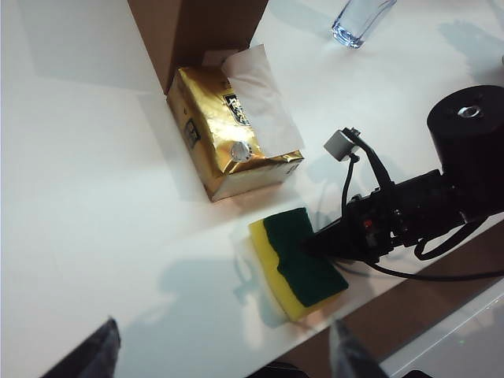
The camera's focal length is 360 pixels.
Working up from the photo's lower edge, would the sponge be met sooner than the tissue pack?
yes

Which of the sponge or the tissue pack sits with a smaller gap to the image's lower border?
the sponge

